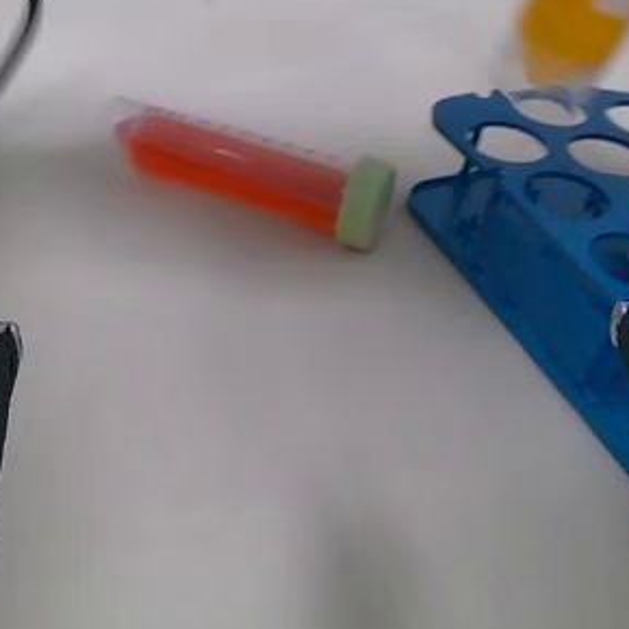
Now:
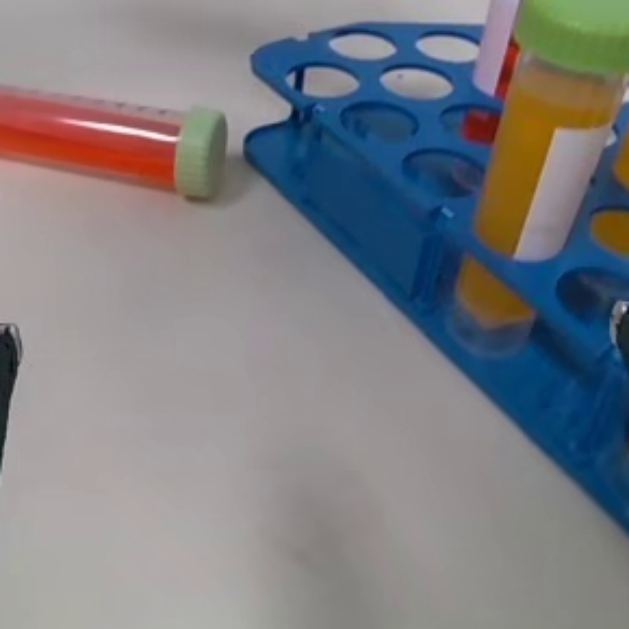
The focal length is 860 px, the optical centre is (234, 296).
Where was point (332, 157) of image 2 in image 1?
[508, 223]
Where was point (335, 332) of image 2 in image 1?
[491, 414]
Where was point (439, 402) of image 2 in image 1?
[601, 509]
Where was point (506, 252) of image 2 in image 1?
out of view
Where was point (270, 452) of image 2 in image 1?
[415, 539]
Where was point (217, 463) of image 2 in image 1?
[359, 543]
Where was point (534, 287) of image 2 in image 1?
out of view
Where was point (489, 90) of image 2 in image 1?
out of view
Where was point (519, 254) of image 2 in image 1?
out of view
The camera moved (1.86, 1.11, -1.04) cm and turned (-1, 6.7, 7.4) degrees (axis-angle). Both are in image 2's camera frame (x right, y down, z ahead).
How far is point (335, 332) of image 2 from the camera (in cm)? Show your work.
Same point in image 1: (491, 414)
Lens distortion: small
With the camera's turn undone = (491, 414) rotated by (1, -6.7, -7.4) degrees = (396, 369)
Parallax in x = 396 - 335 = 61 px
Pixels from centre = 396 - 234 = 162 px
Depth = (focal length * move right - pixels from centre * move ahead) / parallax = (860 * 1.86 - 162 * (-1.04)) / 61 = (1599.6 - (-168.48)) / 61 = 1768.08 / 61 = 29.0 cm
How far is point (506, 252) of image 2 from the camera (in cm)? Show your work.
Same point in image 1: out of view, so can't triangulate
Estimated depth ≈ 24.6 cm
